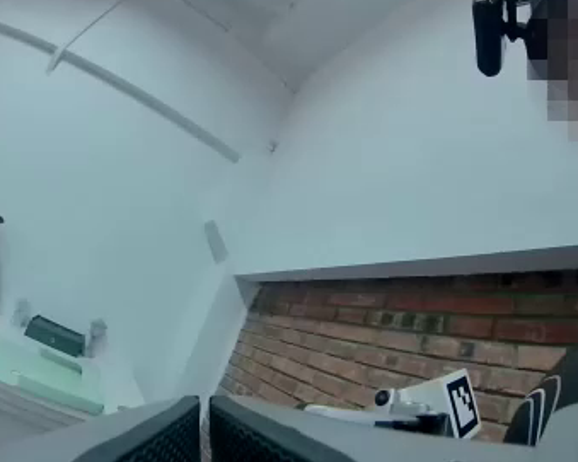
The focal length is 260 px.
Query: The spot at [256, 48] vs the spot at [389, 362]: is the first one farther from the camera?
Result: yes
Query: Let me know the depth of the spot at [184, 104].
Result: approximately 140 centimeters
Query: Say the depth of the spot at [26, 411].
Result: approximately 32 centimeters
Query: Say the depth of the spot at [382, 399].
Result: approximately 24 centimeters
